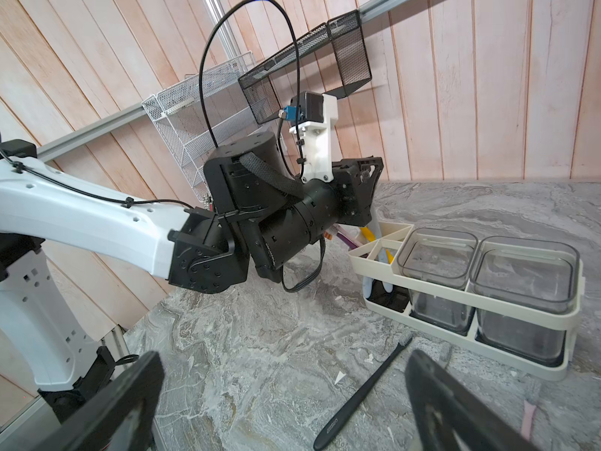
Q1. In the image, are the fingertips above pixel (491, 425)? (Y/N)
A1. Y

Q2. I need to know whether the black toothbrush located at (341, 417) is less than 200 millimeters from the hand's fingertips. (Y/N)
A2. N

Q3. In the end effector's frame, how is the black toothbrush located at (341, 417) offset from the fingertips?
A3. 69 millimeters to the right, 257 millimeters down, 119 millimeters forward

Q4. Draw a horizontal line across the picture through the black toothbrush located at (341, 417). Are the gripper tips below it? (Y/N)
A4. N

